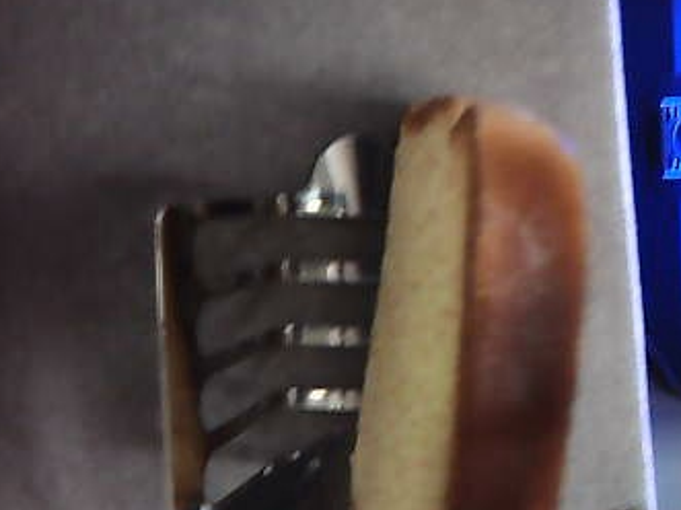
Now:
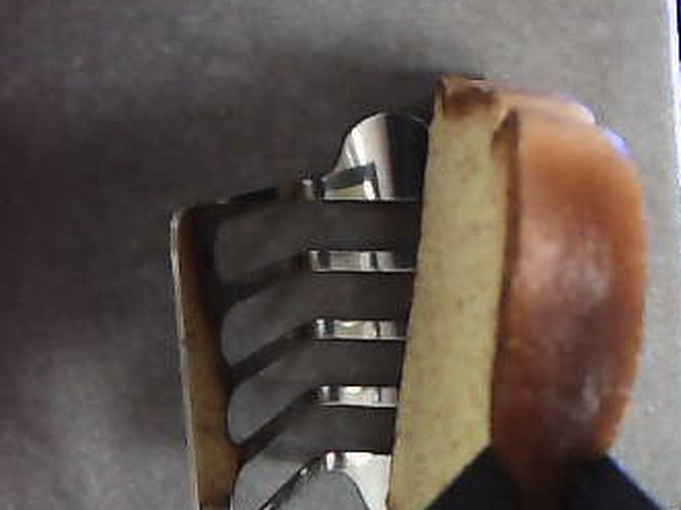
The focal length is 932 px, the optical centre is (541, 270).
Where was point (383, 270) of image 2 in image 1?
[350, 280]
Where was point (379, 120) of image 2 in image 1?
[350, 145]
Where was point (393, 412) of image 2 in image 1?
[357, 409]
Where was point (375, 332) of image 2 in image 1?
[341, 336]
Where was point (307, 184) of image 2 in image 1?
[280, 201]
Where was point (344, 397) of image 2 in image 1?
[310, 399]
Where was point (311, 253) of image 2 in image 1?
[282, 264]
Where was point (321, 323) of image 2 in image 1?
[290, 327]
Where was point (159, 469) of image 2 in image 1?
[128, 469]
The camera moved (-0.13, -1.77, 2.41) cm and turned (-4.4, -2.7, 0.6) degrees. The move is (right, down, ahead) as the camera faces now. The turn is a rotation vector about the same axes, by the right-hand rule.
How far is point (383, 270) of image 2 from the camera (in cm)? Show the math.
Match in image 1: (350, 280)
Lens distortion: small
Corrected for the turn = (350, 280) rotated by (4.4, 2.7, -0.6) degrees = (395, 210)
Parallax in y = 210 - 270 = -60 px
Pixels from centre = 210 - 270 = -60 px
Depth = (focal length * move down - pixels from centre * move ahead) / parallax = (932 * (-1.77) - (-60) * 2.41) / (-60) = (-1649.64 - (-144.6)) / (-60) = -1505.04 / (-60) = 25.1 cm
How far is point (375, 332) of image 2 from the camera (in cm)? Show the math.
Match in image 1: (341, 336)
Lens distortion: small
Corrected for the turn = (341, 336) rotated by (4.4, 2.7, -0.6) degrees = (387, 266)
Parallax in y = 266 - 332 = -66 px
Pixels from centre = 266 - 270 = -4 px
Depth = (focal length * move down - pixels from centre * move ahead) / parallax = (932 * (-1.77) - (-4) * 2.41) / (-66) = (-1649.64 - (-9.64)) / (-66) = -1640 / (-66) = 24.8 cm
